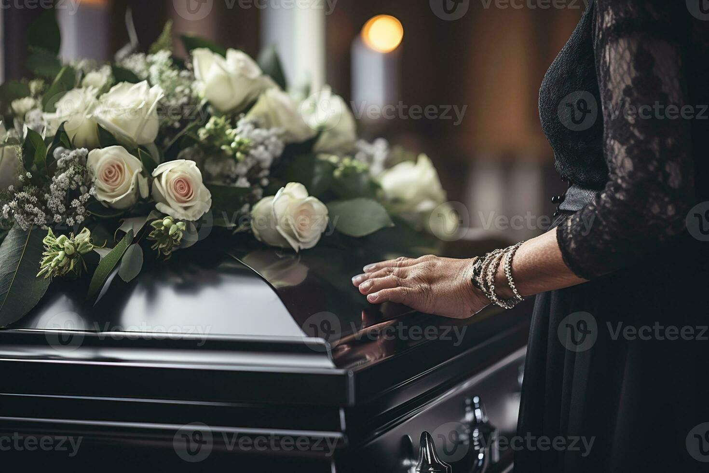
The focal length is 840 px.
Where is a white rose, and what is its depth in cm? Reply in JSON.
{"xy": [289, 218], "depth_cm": 100.4}
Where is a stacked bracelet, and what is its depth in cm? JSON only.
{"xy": [490, 272], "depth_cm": 89.2}
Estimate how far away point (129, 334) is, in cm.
79.9
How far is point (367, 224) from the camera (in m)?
1.092
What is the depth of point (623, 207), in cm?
80.1
